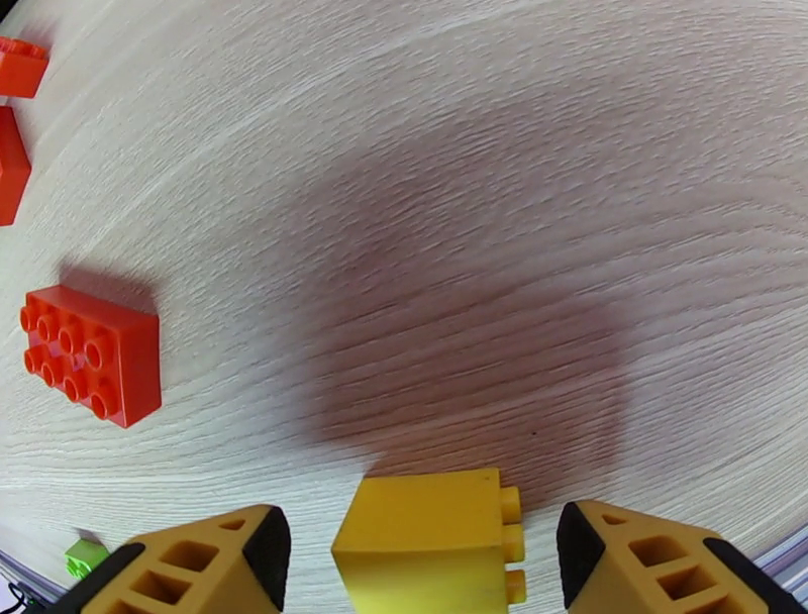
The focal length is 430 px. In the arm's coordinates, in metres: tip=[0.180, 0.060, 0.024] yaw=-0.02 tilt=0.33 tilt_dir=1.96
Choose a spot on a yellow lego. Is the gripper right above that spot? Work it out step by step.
Yellow lego: at (424, 544)
Where the gripper would land: (426, 528)
Gap right in the picture ≈ 0.001 m
Gap up in the picture ≈ 0.004 m
Picture right, in the arm's axes = (cos(yaw), sin(yaw)) = (cos(-0.02), sin(-0.02)) = (1.000, -0.020)
Picture up, in the arm's axes = (-sin(yaw), cos(yaw)) = (0.020, 1.000)
Move = gap right × picture right + gap up × picture up = 0.001 × (1.000, -0.020) + 0.004 × (0.020, 1.000) = (0.001, 0.004) m
Goal = tip + move = (0.180, 0.060) + (0.001, 0.004) = (0.181, 0.064) m
Distance to move = √(0.001² + 0.004²) = 0.004 m
Lined up (within 0.02 m)? 0.004 < 0.02, so yes
